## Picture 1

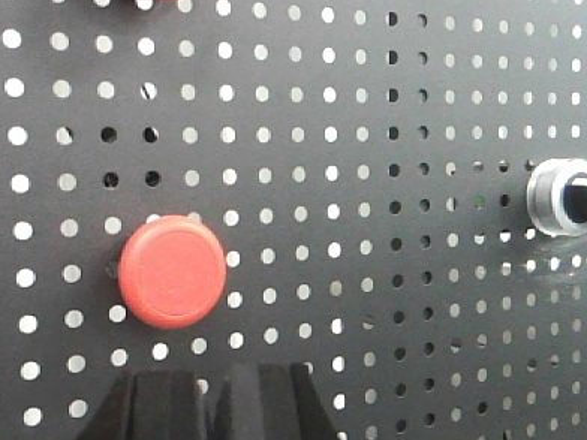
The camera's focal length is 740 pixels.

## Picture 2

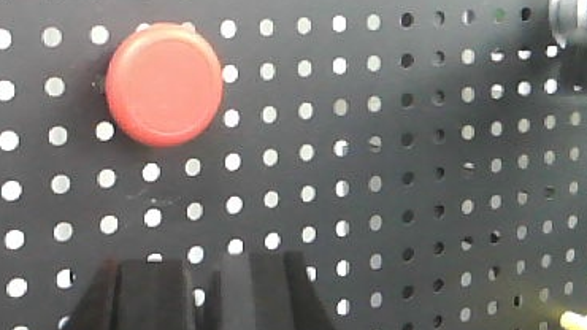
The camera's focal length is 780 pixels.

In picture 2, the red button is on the left.
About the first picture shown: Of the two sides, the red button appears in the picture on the left.
